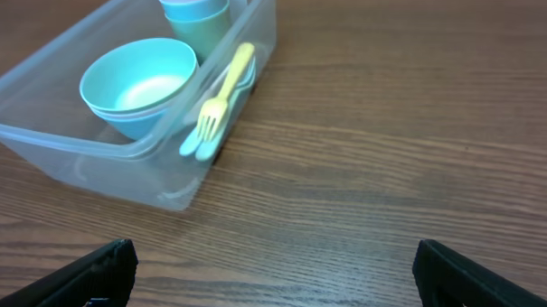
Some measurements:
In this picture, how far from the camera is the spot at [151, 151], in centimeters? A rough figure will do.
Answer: About 19 centimeters
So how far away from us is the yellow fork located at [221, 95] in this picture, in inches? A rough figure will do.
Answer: About 11 inches
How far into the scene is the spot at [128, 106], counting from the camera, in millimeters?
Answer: About 341 millimeters
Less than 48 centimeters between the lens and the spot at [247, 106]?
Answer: Yep
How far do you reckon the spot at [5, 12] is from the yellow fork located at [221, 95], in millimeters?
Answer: About 713 millimeters
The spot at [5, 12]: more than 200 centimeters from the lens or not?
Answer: Nope
